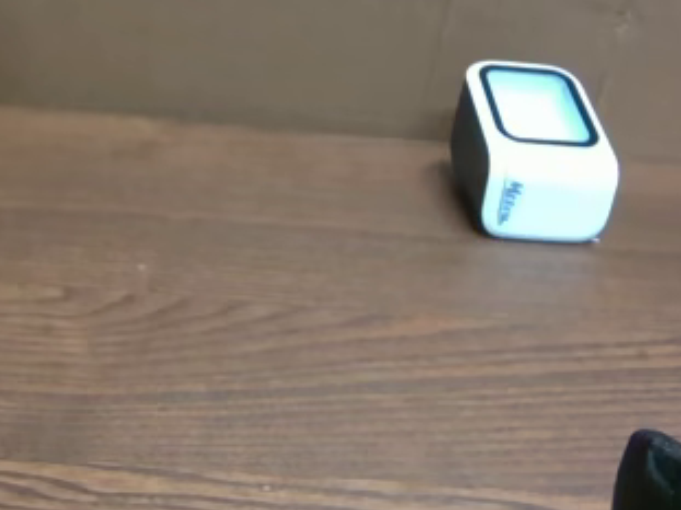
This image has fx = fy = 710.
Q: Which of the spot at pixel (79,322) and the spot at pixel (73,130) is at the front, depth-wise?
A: In this photo, of the spot at pixel (79,322) and the spot at pixel (73,130), the one closer to the camera is the spot at pixel (79,322).
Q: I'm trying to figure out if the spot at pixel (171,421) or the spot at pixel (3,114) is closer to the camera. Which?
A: From the camera's viewpoint, the closer of the spot at pixel (171,421) and the spot at pixel (3,114) is the spot at pixel (171,421).
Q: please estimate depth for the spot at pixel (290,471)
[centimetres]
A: Measured from the camera, the spot at pixel (290,471) is 30.6 centimetres away.
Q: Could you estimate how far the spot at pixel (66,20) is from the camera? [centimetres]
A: The spot at pixel (66,20) sits 55.1 centimetres from the camera.
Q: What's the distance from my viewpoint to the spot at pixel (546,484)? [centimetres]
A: Looking through the camera, the spot at pixel (546,484) is about 32.7 centimetres away.
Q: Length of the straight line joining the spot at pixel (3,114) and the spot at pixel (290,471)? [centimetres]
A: A straight line from the spot at pixel (3,114) to the spot at pixel (290,471) would be 41.5 centimetres long.
